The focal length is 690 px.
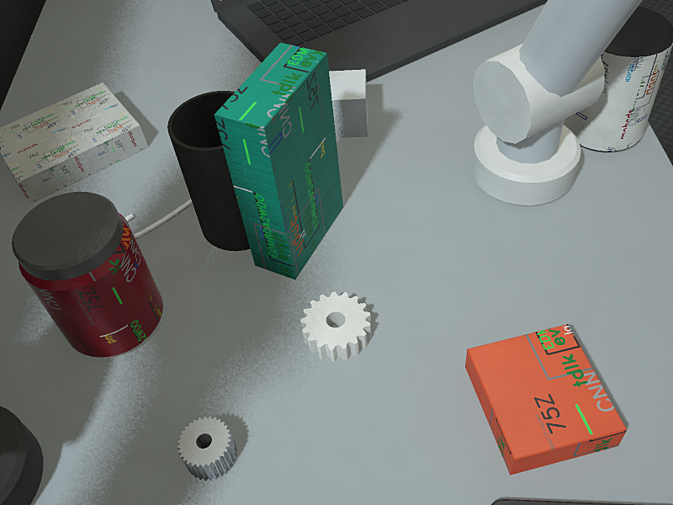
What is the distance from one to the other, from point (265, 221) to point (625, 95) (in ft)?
1.062

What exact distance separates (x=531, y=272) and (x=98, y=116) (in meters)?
0.443

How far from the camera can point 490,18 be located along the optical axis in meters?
0.773

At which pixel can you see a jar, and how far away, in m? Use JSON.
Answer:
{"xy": [88, 273], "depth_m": 0.464}

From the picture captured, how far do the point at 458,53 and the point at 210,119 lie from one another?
0.321 metres

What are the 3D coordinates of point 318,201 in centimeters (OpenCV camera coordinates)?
(-1.5, -4.2, 56.1)

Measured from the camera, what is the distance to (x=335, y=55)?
750 mm

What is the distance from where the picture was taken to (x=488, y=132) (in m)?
0.614

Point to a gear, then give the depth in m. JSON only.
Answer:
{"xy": [207, 449], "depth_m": 0.452}

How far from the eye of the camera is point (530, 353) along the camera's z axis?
0.476m

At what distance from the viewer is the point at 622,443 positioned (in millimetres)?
456

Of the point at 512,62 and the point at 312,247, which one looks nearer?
the point at 512,62

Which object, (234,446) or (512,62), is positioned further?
(512,62)

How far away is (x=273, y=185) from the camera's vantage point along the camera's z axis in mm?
486

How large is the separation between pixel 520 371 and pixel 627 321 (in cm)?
11.0

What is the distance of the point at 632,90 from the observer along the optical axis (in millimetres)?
578

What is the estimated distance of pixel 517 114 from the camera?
0.532 m

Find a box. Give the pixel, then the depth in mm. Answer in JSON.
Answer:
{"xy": [69, 141], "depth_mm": 662}

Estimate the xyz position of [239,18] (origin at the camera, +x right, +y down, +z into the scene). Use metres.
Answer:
(-0.115, -0.277, 0.815)

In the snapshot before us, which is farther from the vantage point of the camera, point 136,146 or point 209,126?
point 136,146
